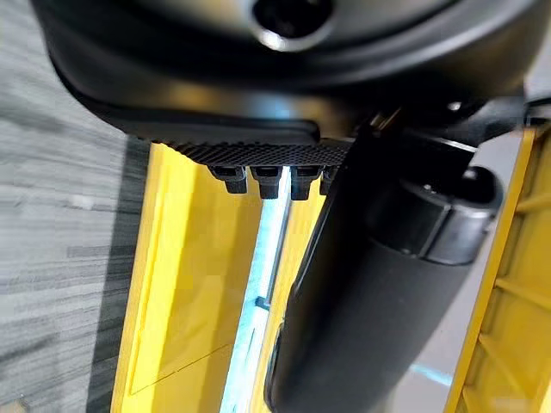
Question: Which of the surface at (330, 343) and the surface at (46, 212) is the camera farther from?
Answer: surface at (46, 212)

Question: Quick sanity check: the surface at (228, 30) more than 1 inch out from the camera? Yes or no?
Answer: yes

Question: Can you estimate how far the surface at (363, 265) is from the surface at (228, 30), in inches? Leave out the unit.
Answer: 2

